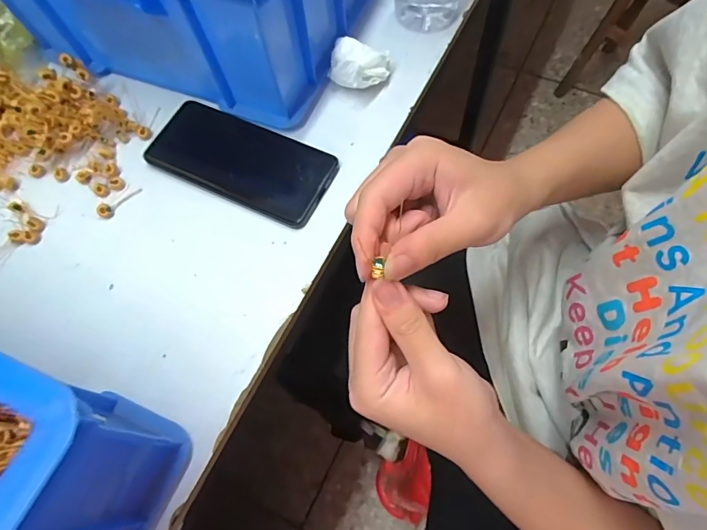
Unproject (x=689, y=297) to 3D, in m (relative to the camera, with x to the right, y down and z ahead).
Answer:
(0.183, 0.018, 0.236)

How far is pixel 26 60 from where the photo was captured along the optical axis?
452mm

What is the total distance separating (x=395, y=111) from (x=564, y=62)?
1191 mm

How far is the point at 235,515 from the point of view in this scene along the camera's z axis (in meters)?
0.863

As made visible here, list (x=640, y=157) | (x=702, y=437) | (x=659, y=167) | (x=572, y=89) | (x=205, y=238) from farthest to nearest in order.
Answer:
(x=572, y=89) > (x=205, y=238) > (x=640, y=157) > (x=659, y=167) > (x=702, y=437)

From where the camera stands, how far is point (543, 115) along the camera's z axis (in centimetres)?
125.1

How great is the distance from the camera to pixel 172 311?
35.0 centimetres

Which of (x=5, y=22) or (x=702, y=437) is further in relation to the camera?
(x=5, y=22)

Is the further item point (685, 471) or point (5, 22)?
point (5, 22)

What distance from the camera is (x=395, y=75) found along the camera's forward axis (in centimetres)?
42.9

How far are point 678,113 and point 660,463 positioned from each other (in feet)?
0.703

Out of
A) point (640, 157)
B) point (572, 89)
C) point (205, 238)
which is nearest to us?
point (640, 157)

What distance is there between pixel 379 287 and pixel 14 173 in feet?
1.217

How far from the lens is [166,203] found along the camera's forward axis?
38.6 centimetres

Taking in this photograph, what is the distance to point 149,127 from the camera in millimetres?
420

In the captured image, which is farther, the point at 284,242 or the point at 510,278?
the point at 510,278

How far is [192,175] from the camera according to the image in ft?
1.279

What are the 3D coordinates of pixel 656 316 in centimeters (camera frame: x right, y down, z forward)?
(17.8, 3.0, 25.7)

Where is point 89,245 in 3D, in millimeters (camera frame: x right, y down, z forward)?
(-220, -16, 378)

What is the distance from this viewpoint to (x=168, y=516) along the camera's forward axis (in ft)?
0.947

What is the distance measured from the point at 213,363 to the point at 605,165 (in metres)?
0.321

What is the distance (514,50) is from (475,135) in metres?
0.273

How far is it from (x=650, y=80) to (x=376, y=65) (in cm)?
21.9
